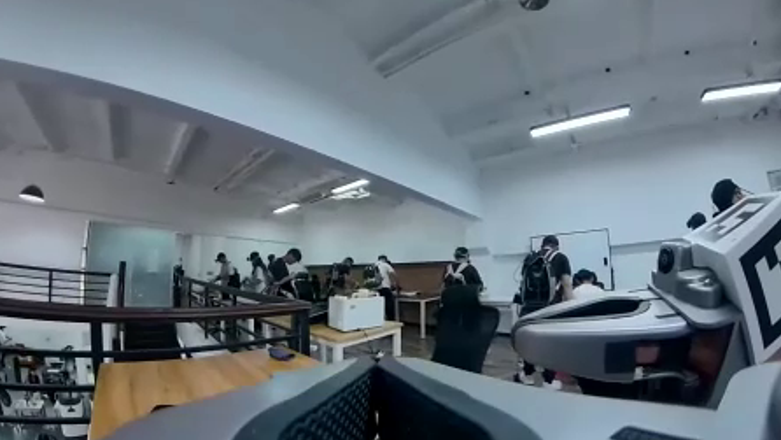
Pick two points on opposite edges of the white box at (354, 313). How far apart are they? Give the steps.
Actual size ≈ 47.5 cm
Endpoints: (328, 313), (384, 313)
Size in the image = 384 − 328 = 56 px
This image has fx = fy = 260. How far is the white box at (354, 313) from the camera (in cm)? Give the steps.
Depth = focal length × actual size / size in the image = 260 × 47.5 / 56 = 220.5 cm
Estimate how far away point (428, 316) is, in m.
4.856
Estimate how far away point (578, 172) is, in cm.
346.4
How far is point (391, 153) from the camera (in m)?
2.682
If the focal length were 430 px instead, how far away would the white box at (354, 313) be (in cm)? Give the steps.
Depth = focal length × actual size / size in the image = 430 × 47.5 / 56 = 364.7 cm
